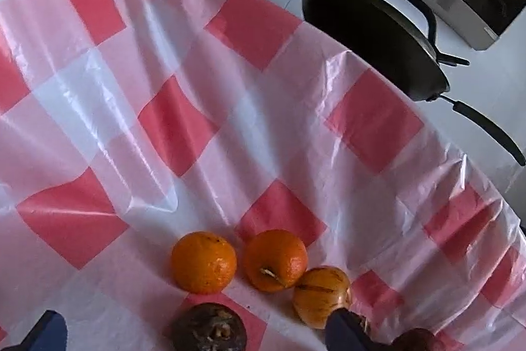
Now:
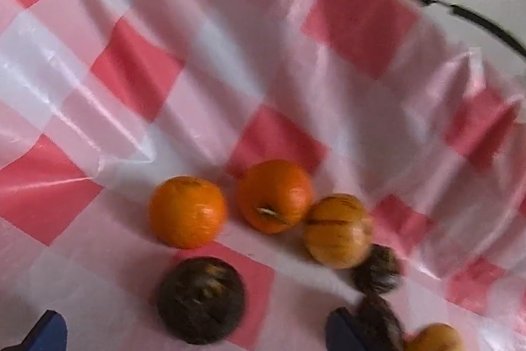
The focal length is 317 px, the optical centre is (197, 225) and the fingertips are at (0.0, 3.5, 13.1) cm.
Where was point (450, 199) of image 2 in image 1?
[422, 281]
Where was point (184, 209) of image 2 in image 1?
[206, 261]
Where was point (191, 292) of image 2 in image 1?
[206, 330]
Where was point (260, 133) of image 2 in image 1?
[269, 205]
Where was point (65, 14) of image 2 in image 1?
[124, 58]
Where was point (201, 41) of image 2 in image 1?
[237, 113]
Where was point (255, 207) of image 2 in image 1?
[259, 267]
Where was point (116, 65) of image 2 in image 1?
[159, 118]
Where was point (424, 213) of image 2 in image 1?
[397, 290]
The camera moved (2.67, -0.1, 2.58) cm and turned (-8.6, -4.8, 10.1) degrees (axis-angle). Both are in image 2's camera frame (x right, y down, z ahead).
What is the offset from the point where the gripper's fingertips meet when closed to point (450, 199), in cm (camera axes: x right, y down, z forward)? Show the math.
Same point in image 1: (422, 281)
Lens distortion: too large to triangulate
Depth ≈ 18.0 cm
Right of the camera ≈ 18.8 cm
Down from the camera ≈ -1.9 cm
Offset = (right, down, depth) − fingertips = (18.8, -1.9, 18.0) − (0.0, 3.5, 13.1) = (18.8, -5.4, 4.9) cm
Would the fingertips close on that exact spot? no
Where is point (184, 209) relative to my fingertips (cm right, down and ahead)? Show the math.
Same point in image 1: (206, 261)
Lens distortion: small
Without the rotation = (206, 261) rotated by (8.6, 4.8, -10.1) degrees = (235, 209)
Disparity in x = 235 − 184 = 51 px
Pixels from centre = 235 − 197 = 38 px
Depth = (focal length × move right − pixels from centre × move ahead) / disparity = (317 × 2.67 − 38 × 2.58) / 51 = (846.39 − 98.04) / 51 = 748.35 / 51 = 14.7 cm
Right of the camera = (x − centre x) × depth / focal length = (184 − 197) × 14.7 / 317 = -0.6 cm
Down from the camera = (y − centre y) × depth / focal length = (209 − 225) × 14.7 / 317 = -0.7 cm
Offset = (right, down, depth) − fingertips = (-0.6, -0.7, 14.7) − (0.0, 3.5, 13.1) = (-0.6, -4.2, 1.6) cm
Would the fingertips close on that exact spot? no
